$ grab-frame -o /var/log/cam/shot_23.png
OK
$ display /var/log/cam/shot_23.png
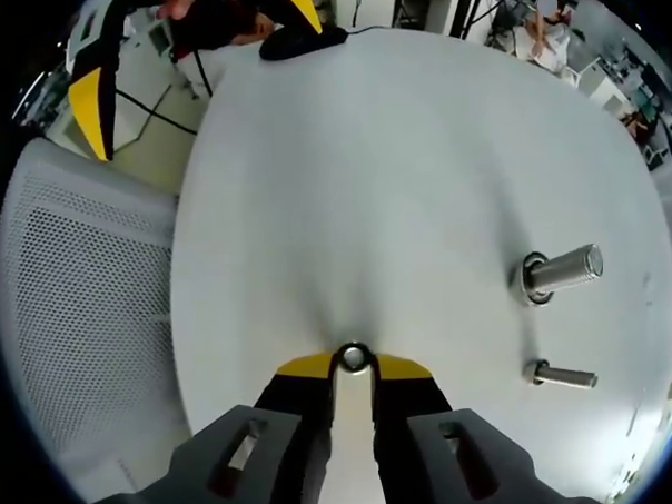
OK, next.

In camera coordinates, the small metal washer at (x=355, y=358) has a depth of 0.122 meters.
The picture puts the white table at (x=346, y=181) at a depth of 0.154 meters.
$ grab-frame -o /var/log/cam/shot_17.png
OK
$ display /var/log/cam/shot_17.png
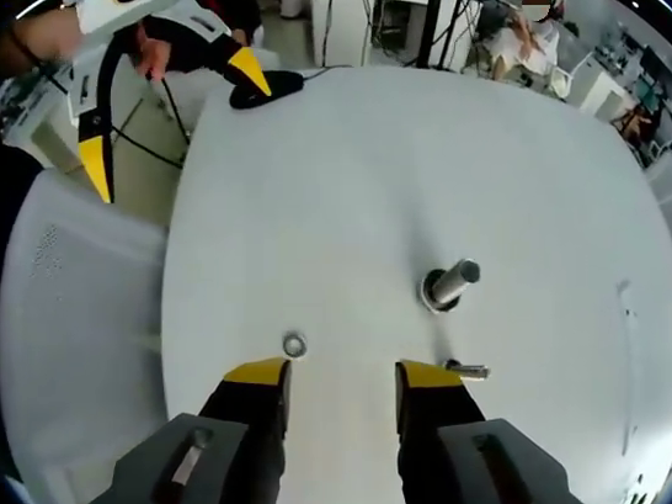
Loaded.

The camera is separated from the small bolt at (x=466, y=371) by 0.149 meters.
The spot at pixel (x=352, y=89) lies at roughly 0.329 meters from the camera.
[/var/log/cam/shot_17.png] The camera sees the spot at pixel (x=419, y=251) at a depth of 0.229 meters.
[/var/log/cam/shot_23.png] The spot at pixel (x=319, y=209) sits 0.149 meters from the camera.
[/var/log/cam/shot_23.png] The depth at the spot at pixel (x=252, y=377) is 0.123 meters.
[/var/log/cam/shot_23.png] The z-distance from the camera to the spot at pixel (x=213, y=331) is 0.131 meters.
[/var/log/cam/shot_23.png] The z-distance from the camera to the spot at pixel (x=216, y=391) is 0.120 meters.
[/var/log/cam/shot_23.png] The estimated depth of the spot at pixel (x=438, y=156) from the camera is 0.157 meters.
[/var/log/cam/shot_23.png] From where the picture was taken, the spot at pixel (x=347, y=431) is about 0.110 meters away.
